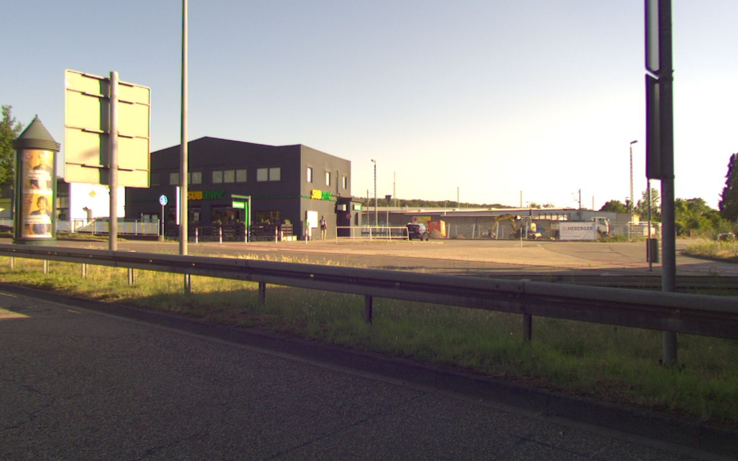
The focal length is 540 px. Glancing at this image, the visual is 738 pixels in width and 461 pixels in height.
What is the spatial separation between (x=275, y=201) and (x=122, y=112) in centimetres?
2678

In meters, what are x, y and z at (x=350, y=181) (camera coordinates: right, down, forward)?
(-1.88, -4.54, 51.44)

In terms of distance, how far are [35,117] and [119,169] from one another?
9.03 metres

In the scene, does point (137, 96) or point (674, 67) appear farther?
point (137, 96)

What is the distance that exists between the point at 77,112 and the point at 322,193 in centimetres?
3118

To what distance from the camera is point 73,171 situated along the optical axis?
14.6m

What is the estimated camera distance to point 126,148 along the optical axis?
623 inches

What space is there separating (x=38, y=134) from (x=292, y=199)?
22151 mm

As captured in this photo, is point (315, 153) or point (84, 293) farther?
point (315, 153)

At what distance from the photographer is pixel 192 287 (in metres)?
9.50

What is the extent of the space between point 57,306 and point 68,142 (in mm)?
6924

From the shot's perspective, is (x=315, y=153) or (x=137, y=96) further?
(x=315, y=153)

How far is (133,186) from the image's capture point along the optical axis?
631 inches

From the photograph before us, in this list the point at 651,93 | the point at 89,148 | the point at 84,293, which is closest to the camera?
the point at 651,93

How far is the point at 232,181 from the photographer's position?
4409 cm

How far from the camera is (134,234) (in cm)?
3610

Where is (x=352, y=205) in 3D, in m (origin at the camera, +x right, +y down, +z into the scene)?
(-1.58, -2.28, 49.32)

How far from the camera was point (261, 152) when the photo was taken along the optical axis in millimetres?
43084

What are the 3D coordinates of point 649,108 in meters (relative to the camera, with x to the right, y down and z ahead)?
(2.41, -1.03, 4.69)

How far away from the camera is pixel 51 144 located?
21.3 m

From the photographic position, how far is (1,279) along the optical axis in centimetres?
1216

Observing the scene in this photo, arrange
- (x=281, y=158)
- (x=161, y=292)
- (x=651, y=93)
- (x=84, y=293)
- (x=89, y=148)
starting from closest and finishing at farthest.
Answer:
(x=651, y=93)
(x=161, y=292)
(x=84, y=293)
(x=89, y=148)
(x=281, y=158)

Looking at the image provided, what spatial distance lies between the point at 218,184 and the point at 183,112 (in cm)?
3237
